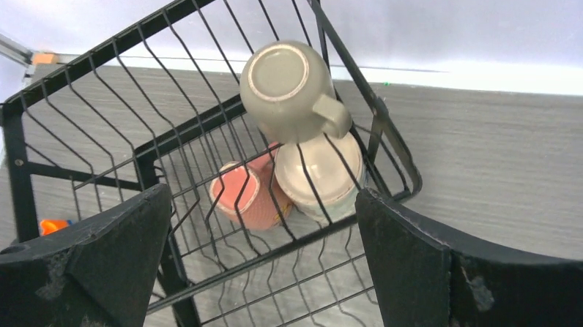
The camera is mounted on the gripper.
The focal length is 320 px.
1. Which sideways move, left or right, gets the gripper away from the beige-grey mug at column 294, row 109?
left
2. Which direction in the image, down or up, should the beige-grey mug at column 294, row 109 be moved toward the orange mug at column 255, row 209?
down
3. From the camera's viewpoint, does the beige-grey mug at column 294, row 109 sit closer or farther than the orange mug at column 255, row 209?
closer
